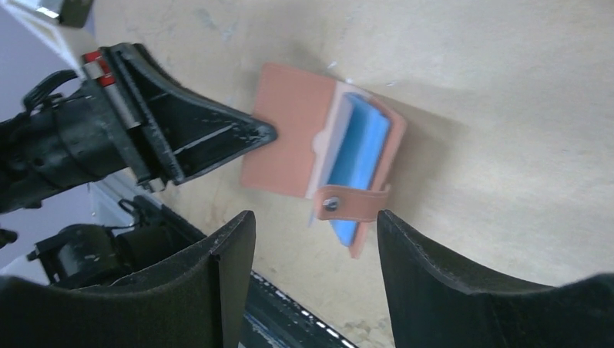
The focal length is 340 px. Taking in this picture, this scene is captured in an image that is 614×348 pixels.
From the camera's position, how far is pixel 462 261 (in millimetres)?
87

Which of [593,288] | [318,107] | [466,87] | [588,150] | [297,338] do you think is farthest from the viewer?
[297,338]

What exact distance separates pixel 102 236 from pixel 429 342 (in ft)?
1.409

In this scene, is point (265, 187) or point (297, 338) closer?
point (265, 187)

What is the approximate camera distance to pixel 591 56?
0.170 meters

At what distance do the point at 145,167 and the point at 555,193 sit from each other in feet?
0.853

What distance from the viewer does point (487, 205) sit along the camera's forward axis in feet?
0.708

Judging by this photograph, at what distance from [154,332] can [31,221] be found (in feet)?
2.380

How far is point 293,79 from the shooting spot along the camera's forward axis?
27.1cm

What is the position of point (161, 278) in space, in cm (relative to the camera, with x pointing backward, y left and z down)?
(-7.5, 3.3, 2.4)

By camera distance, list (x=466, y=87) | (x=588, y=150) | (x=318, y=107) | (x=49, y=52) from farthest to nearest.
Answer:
(x=49, y=52) > (x=318, y=107) > (x=466, y=87) > (x=588, y=150)

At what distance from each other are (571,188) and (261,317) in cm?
33.3

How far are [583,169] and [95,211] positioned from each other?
0.776 meters

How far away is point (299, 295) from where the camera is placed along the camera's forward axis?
349mm

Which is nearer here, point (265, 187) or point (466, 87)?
point (466, 87)

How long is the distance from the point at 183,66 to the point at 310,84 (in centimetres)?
20.7

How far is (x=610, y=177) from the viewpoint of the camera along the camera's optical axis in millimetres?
173

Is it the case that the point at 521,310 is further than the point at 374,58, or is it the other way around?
the point at 374,58

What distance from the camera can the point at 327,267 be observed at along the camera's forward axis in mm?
317

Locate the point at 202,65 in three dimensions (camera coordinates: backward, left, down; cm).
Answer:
(-38.0, 11.7, -12.1)

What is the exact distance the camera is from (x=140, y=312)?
0.053 meters

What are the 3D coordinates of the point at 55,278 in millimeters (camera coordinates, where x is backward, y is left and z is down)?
(-366, 272, 113)

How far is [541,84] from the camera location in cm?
18.6
